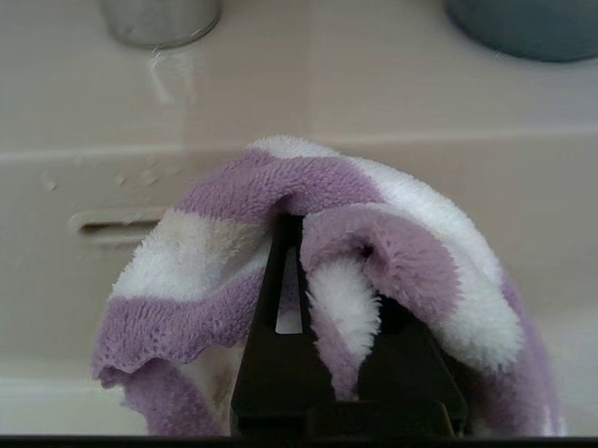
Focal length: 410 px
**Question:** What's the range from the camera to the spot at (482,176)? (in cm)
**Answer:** 16 centimetres

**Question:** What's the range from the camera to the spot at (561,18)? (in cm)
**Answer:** 15 centimetres

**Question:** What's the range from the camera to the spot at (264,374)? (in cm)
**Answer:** 7 centimetres

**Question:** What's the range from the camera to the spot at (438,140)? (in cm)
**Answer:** 15 centimetres

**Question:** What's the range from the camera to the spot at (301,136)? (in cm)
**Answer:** 14 centimetres

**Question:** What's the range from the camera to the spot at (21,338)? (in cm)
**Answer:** 19 centimetres

